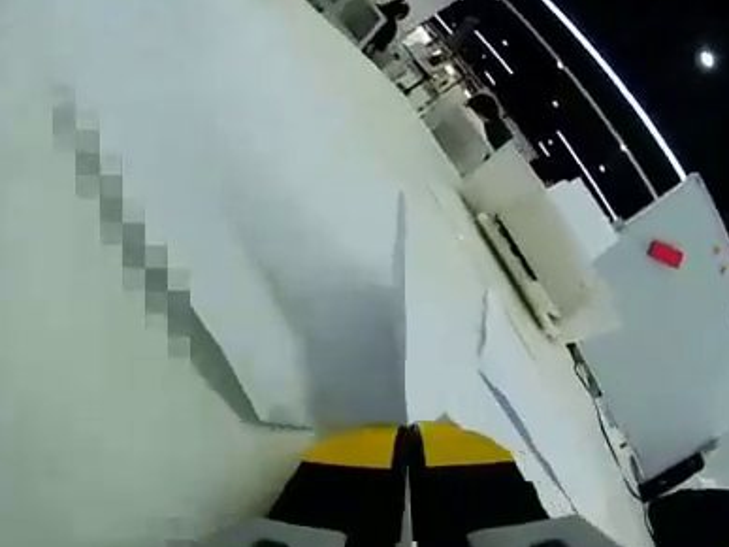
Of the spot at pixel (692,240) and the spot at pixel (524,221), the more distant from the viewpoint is the spot at pixel (692,240).
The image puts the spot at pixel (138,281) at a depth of 86 millimetres.
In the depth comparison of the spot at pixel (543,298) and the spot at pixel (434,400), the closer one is the spot at pixel (434,400).
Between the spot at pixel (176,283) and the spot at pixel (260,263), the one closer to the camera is the spot at pixel (176,283).
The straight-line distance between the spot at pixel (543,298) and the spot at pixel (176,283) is 743 millimetres.
